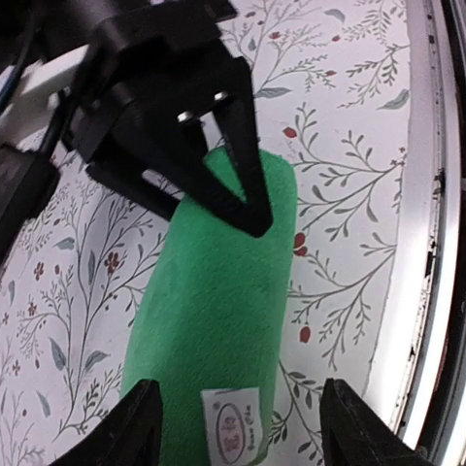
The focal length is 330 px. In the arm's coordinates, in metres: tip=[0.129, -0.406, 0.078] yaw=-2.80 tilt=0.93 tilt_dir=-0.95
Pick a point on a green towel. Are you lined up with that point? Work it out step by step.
Green towel: at (207, 330)
Going straight down, the gripper lands at: (266, 390)
Gap right in the picture: about -0.017 m
Gap up in the picture: about 0.023 m
Picture right, in the arm's axes = (cos(yaw), sin(yaw)) = (cos(-2.80), sin(-2.80)) = (-0.942, -0.335)
Picture up, in the arm's axes = (-sin(yaw), cos(yaw)) = (0.335, -0.942)
Move = gap right * picture right + gap up * picture up = -0.017 * (-0.942, -0.335) + 0.023 * (0.335, -0.942) = (0.024, -0.016) m
New position = tip + move = (0.129, -0.406) + (0.024, -0.016) = (0.153, -0.422) m
Distance to move = sqrt(0.024^2 + (-0.016)^2) = 0.029 m
Lined up (within 0.02 m)? 0.029 >= 0.02, so no
